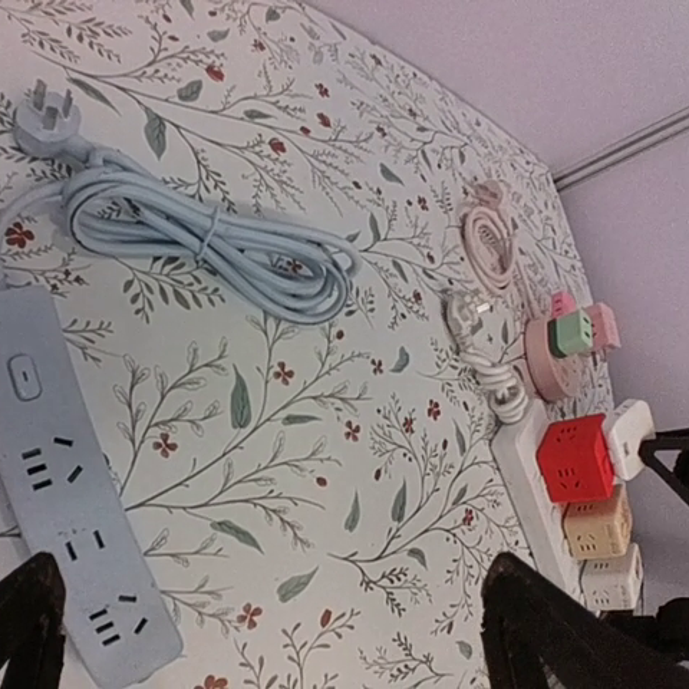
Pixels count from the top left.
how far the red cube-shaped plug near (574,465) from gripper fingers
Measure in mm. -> 389 mm
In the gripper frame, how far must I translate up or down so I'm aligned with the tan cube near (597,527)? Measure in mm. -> Down 236 mm
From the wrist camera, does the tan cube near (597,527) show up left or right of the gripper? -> Right
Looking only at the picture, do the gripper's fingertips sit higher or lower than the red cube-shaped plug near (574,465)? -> Lower
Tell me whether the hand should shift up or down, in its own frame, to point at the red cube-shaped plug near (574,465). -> Down
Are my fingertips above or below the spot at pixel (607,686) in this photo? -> Above
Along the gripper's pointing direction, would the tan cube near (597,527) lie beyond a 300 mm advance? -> No
